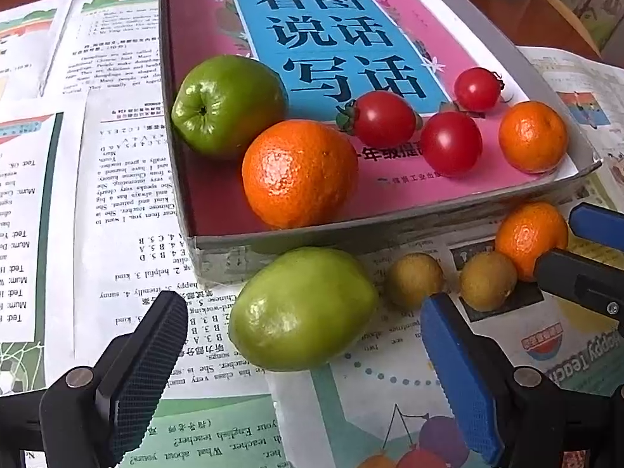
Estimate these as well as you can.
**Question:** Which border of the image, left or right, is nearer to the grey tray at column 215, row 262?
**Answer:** left

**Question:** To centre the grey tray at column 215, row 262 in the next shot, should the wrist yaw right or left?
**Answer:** left

